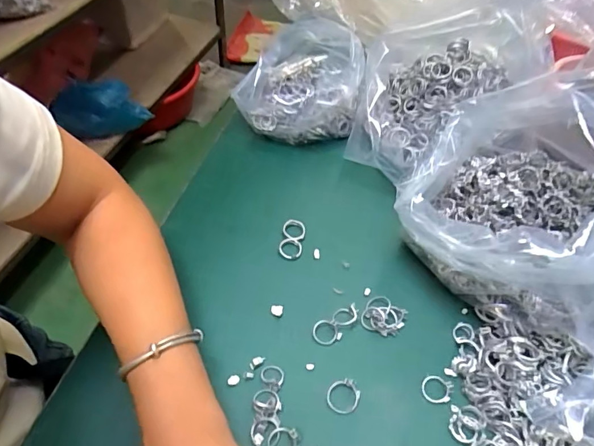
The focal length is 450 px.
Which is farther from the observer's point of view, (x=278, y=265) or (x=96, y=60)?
(x=96, y=60)

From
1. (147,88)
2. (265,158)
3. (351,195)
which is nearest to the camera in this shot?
(351,195)

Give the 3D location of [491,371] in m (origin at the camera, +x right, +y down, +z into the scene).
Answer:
(0.152, 0.116, 0.359)

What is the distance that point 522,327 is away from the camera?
38.4 centimetres

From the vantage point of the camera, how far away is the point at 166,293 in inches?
12.72

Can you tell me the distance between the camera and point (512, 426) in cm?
33.4

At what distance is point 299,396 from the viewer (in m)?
0.350

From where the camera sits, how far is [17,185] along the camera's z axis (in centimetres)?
26.7

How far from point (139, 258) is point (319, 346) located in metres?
0.164

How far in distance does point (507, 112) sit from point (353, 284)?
0.674 ft

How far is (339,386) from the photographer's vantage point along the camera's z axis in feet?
1.171

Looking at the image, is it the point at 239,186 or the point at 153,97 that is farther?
the point at 153,97

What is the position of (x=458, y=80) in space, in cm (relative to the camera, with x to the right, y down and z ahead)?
(17.7, -15.6, 50.1)

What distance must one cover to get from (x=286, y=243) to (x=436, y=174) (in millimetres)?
153

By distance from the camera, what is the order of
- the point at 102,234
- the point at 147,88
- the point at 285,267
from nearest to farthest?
1. the point at 102,234
2. the point at 285,267
3. the point at 147,88

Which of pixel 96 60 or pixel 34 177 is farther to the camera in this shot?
pixel 96 60

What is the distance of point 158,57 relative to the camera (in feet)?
4.835

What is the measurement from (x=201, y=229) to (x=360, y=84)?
0.830ft

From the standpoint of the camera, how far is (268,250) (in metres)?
0.439

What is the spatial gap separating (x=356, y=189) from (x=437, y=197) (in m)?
0.099

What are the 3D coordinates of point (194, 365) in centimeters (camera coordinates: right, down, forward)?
(-6.8, 9.5, 30.0)

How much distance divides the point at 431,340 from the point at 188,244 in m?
0.237

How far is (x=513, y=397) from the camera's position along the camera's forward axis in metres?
0.349
